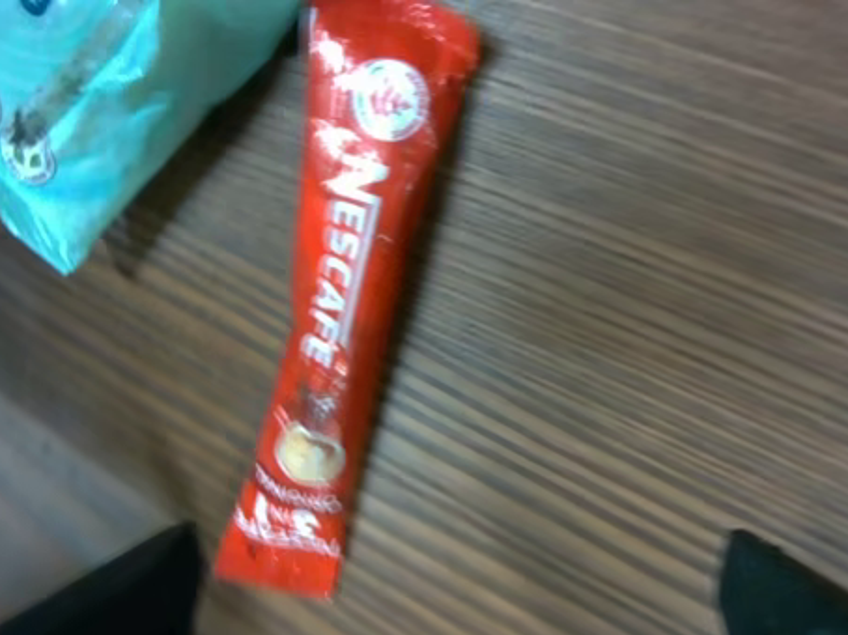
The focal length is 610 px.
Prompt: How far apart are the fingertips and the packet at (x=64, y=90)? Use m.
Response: 0.127 meters

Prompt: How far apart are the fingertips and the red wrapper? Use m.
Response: 0.093 meters

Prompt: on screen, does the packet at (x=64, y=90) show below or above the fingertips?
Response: above

